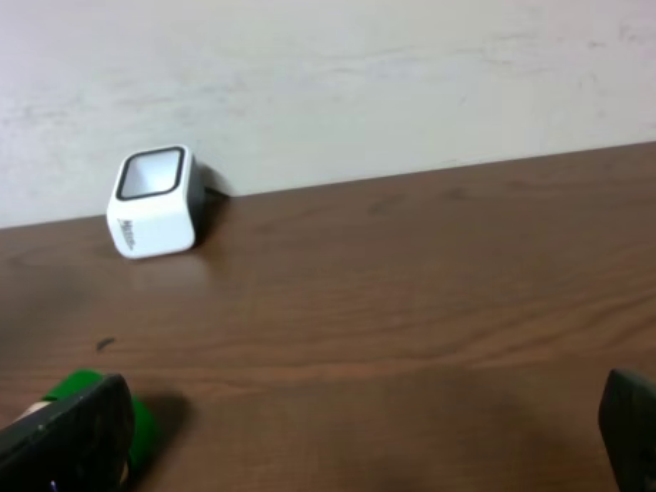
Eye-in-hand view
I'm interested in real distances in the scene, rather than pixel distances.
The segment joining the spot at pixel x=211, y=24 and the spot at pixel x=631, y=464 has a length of 21.9 in.
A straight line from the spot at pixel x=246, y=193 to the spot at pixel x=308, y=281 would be 9.6 in long.
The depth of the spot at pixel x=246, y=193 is 24.7 in.
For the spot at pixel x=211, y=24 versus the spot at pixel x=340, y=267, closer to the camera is the spot at pixel x=340, y=267.
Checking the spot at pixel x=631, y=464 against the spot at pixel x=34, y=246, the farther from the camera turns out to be the spot at pixel x=34, y=246.
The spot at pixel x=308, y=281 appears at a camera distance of 16.8 in.
